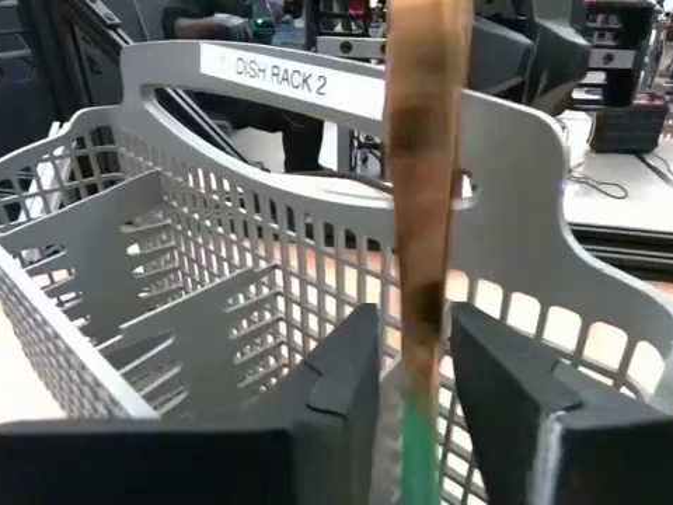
**depth from camera for the gold-bladed knife at (426, 169)
Measure in cm.**
8.4

**Point (502, 333) — depth, in cm?**
8.4

**What is the distance between the camera and the green handle at (412, 382), in cm?**
10.5

**Which one's nearer, point (647, 166) or point (607, 191)?**
point (607, 191)

**closer one? point (218, 65) / point (606, 80)**
point (218, 65)

**Is point (184, 82) further away from the camera than point (366, 365)? Reply YES or NO.**
YES

**need distance the green handle at (412, 382) to point (647, 166)
Measure in cm.**
373.0

